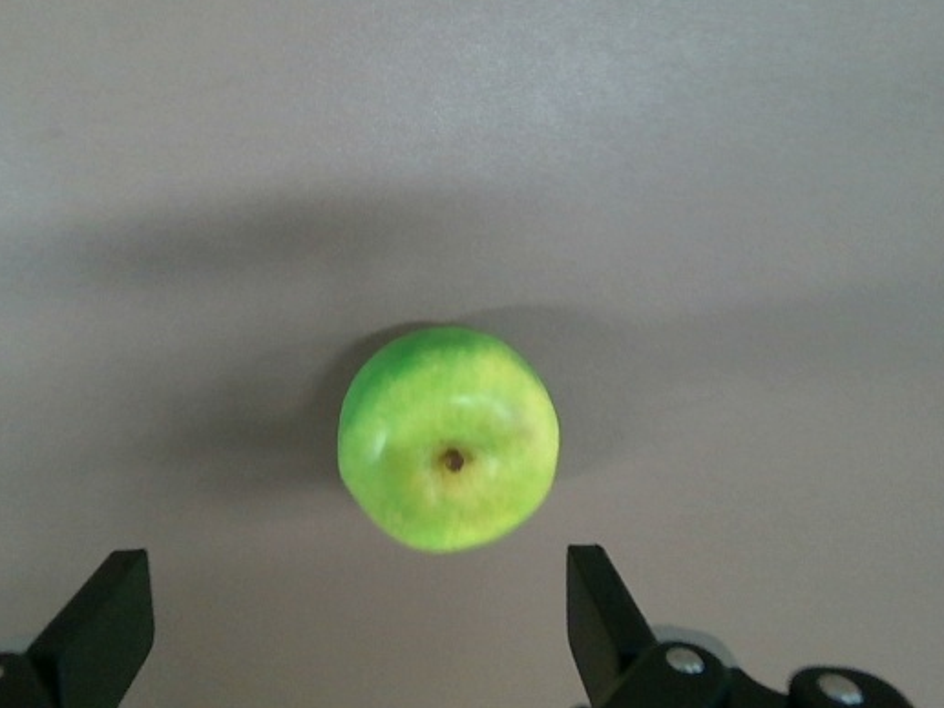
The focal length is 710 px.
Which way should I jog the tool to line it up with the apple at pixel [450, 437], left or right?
Right.

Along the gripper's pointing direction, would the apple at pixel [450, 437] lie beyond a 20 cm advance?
Nope.

